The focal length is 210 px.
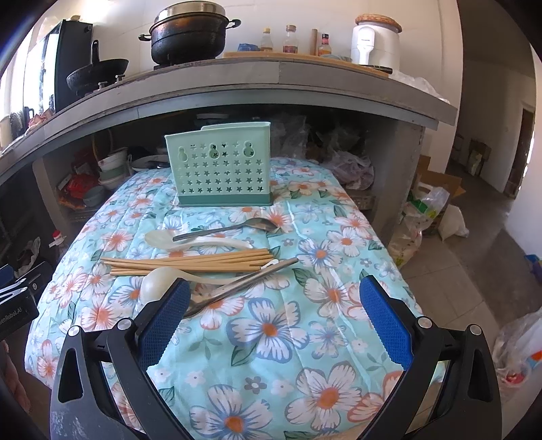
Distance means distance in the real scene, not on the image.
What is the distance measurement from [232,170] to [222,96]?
24.6 centimetres

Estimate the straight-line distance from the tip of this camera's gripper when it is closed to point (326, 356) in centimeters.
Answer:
10.4

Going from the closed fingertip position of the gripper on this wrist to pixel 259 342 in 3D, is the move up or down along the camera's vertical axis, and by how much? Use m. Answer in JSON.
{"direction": "down", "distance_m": 0.077}

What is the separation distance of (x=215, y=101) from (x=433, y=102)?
0.63 metres

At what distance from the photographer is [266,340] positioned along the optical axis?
0.18 meters

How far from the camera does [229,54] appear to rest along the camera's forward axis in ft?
1.17

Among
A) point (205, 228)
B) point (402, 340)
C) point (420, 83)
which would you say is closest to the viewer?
point (402, 340)

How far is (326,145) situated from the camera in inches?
30.48

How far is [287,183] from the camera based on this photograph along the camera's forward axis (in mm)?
437

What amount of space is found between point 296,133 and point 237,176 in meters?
0.42

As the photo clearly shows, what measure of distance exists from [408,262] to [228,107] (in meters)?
1.17

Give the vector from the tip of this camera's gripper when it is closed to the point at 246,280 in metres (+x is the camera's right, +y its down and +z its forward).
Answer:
(-0.036, 0.029, 0.100)

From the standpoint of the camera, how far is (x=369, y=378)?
0.14m

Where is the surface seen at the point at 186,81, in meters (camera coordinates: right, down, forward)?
(-0.205, -0.320, 0.357)

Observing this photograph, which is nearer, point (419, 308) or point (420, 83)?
point (419, 308)

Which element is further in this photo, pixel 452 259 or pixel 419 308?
pixel 452 259

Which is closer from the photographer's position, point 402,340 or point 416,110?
point 402,340

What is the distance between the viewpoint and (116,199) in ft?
1.25

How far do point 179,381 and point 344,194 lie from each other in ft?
1.43

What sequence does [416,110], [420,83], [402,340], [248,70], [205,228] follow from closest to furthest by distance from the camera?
[402,340]
[205,228]
[248,70]
[416,110]
[420,83]

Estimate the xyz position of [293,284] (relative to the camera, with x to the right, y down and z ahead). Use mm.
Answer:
(19, 72, 233)

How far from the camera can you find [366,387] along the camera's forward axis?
0.428ft

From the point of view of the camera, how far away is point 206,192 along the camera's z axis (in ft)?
1.19

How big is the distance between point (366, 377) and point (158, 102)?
65.6 cm

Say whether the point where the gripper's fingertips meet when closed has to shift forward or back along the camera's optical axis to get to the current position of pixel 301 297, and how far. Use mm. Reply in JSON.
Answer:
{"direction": "forward", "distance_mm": 90}

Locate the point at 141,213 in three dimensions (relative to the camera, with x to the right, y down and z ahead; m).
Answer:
(-0.264, -0.019, 0.344)

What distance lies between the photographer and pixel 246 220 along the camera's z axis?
32.1 cm
